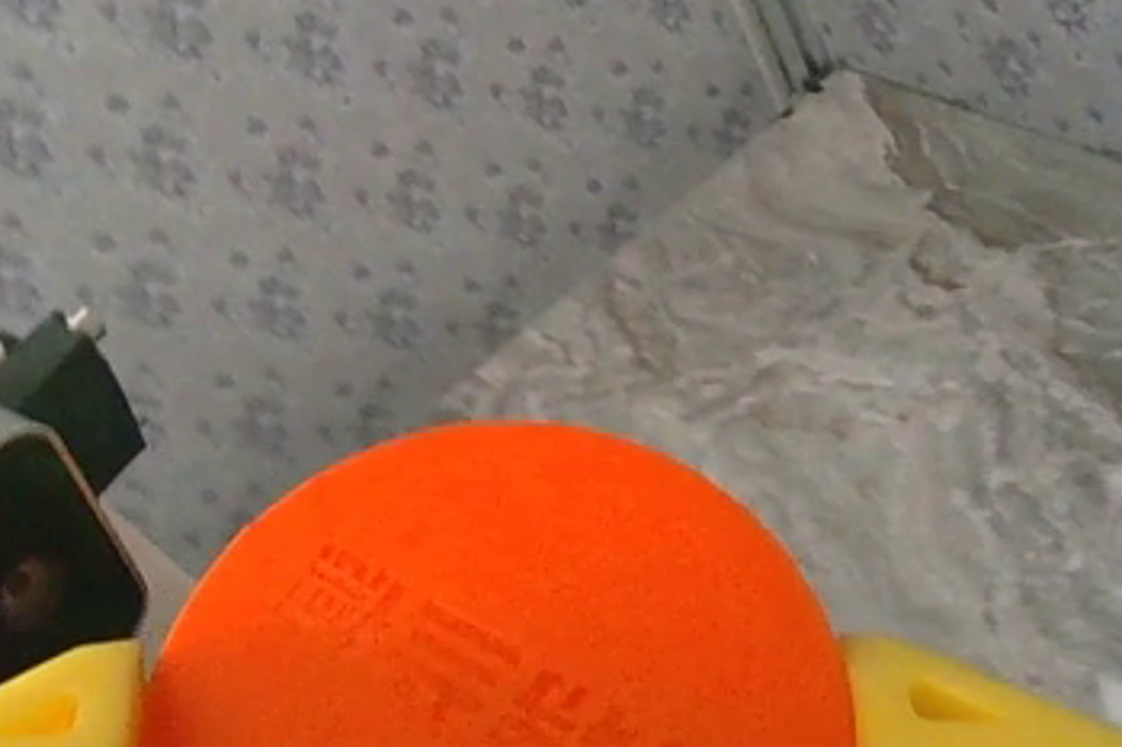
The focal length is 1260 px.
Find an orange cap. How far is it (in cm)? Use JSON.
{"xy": [504, 735], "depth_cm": 8.2}
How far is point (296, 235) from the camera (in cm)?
81.9
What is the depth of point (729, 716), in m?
0.081
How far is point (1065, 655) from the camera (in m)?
0.517
